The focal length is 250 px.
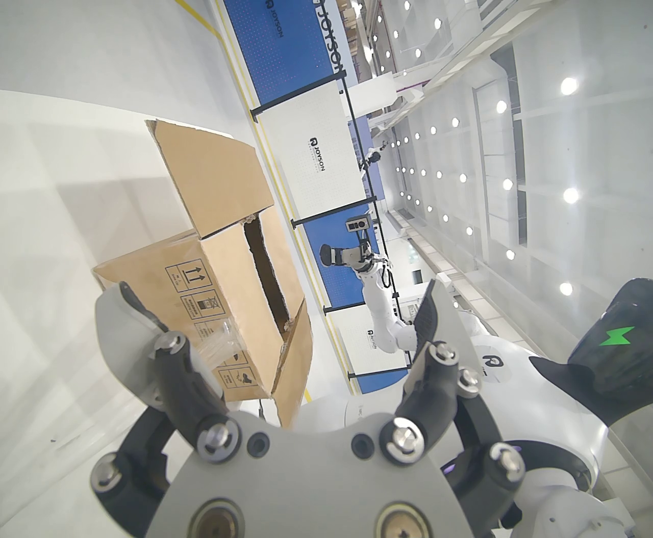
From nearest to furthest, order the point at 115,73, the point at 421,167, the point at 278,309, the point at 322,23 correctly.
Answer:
1. the point at 278,309
2. the point at 115,73
3. the point at 322,23
4. the point at 421,167

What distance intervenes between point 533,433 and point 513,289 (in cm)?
623.1

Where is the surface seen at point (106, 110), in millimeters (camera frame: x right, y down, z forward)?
(-315, -251, 349)

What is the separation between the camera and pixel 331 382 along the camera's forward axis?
345.2 centimetres

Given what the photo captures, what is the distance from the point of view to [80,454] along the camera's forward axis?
22.9 centimetres

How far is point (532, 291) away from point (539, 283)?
28.5 centimetres

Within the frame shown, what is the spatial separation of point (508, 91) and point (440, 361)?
251.62 inches

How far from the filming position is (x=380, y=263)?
0.71m

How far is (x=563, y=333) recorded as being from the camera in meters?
4.14

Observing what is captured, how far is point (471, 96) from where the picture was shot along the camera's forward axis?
4961mm

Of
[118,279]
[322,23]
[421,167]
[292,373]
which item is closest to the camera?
[118,279]

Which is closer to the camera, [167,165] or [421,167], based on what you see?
[167,165]

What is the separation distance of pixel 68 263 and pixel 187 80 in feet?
7.07

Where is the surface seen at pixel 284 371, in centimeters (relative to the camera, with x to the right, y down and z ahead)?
(-4.4, 15.6, 38.7)

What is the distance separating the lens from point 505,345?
1.603 ft

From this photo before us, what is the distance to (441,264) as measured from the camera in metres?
6.83

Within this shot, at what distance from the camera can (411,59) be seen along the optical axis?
212.48 inches

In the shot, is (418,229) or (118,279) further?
(418,229)

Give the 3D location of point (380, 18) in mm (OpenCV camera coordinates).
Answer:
(1564, -5846, 5195)

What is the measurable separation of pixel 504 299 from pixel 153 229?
6.86 meters

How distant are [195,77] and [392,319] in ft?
7.67

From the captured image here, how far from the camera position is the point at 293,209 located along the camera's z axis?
3.35 m

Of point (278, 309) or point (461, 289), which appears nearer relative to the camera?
point (278, 309)
